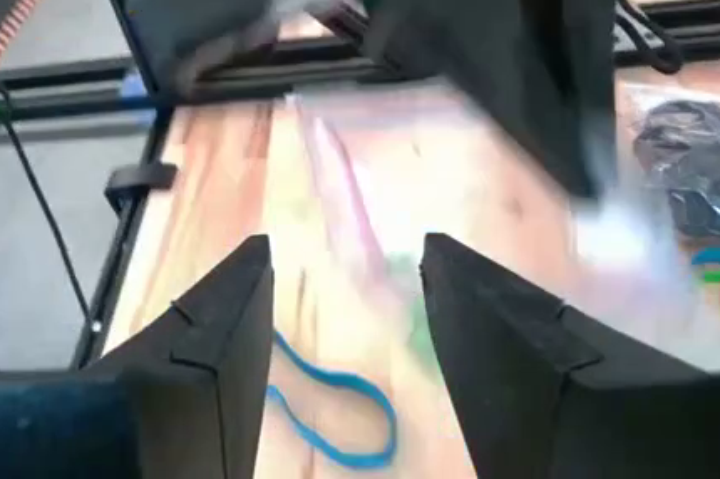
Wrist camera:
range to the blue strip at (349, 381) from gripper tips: 228 mm.
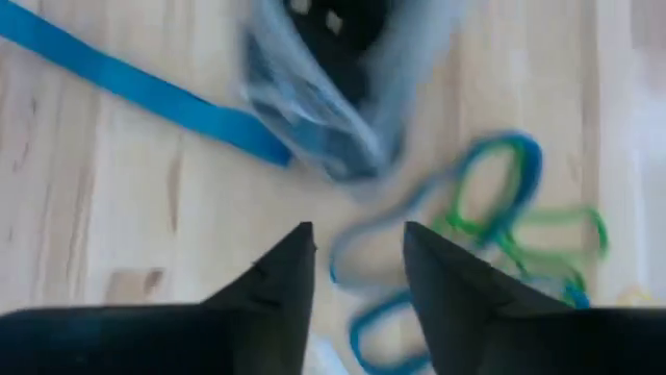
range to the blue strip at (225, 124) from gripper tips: 121 mm.
